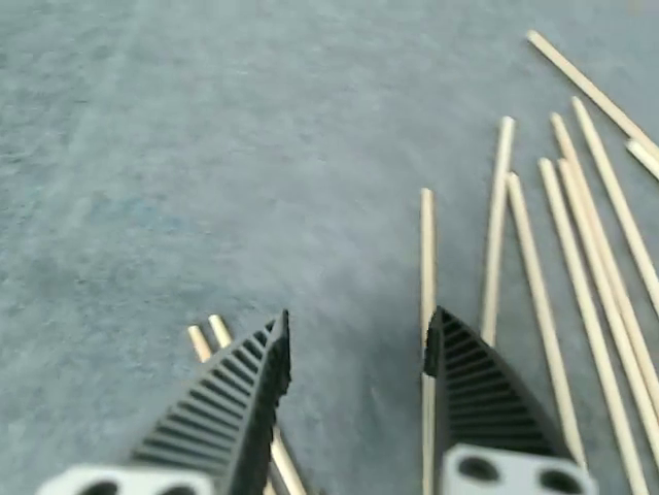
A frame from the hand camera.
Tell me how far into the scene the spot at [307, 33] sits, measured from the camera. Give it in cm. Roughly 28.0 centimetres from the viewpoint.
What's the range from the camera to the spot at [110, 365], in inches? 8.2 inches from the camera.
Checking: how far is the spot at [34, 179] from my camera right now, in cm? Maybe 24.2 centimetres.
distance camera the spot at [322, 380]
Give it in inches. Somewhere near 8.2 inches.
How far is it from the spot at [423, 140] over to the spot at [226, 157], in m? It comes to 0.107 metres.
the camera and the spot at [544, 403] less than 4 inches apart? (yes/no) No.
